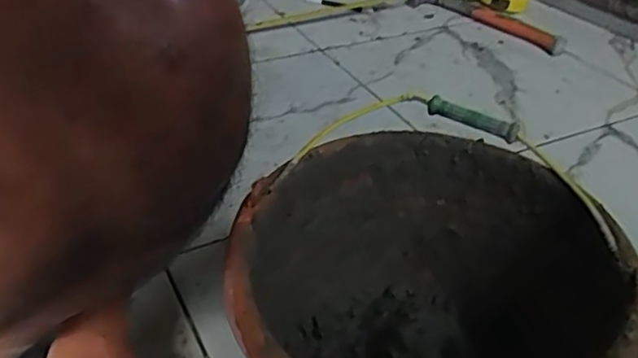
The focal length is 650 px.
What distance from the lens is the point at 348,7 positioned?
1329 mm

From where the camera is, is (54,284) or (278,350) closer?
(54,284)

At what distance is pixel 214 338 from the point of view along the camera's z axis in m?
0.602

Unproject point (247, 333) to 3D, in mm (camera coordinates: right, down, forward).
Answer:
(-40, 87, 364)

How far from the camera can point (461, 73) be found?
109.6cm

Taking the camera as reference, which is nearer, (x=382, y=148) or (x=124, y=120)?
(x=124, y=120)

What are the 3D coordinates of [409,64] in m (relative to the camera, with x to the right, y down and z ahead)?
(0.159, -0.200, 1.132)

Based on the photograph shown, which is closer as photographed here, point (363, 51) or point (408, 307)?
point (408, 307)

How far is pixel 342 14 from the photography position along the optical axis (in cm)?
130.2

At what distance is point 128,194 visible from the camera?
236mm

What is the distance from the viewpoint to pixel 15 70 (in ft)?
0.686

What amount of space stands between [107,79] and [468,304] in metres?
0.434

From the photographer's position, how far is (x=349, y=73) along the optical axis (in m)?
1.096

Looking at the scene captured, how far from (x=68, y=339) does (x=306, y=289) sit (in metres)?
0.181

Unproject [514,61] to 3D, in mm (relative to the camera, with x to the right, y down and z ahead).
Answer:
(350, -211, 1157)

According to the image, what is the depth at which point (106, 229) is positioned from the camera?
25.2 cm

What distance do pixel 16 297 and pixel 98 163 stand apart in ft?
0.335

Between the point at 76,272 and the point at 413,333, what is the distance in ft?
1.038

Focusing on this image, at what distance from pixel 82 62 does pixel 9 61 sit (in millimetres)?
25

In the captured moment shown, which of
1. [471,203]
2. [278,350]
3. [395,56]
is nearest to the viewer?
[278,350]

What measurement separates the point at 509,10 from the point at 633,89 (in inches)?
14.20

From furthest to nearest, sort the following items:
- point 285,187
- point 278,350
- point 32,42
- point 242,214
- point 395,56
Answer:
point 395,56
point 285,187
point 242,214
point 278,350
point 32,42

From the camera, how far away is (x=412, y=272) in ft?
1.911
